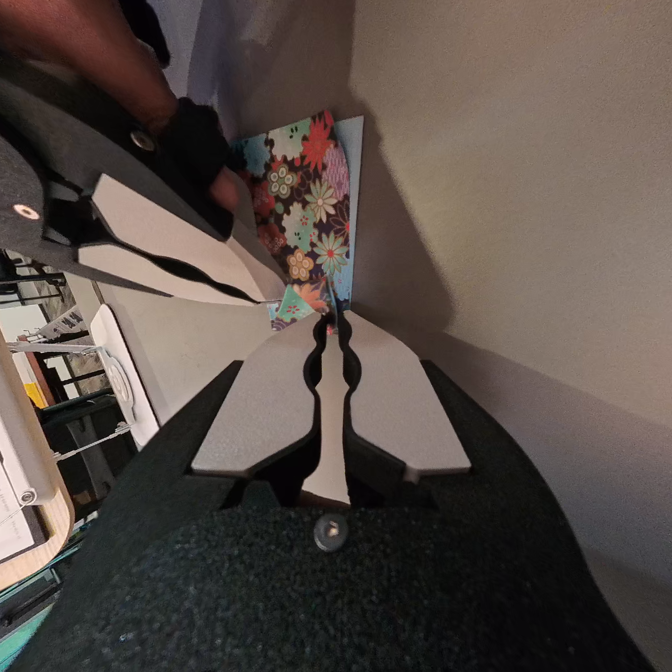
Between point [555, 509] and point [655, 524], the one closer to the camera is point [555, 509].
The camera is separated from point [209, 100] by 16.4 cm.
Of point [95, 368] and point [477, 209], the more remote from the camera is point [95, 368].
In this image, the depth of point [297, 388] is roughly 8.3 cm.
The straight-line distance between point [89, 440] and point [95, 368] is 339.3 cm.
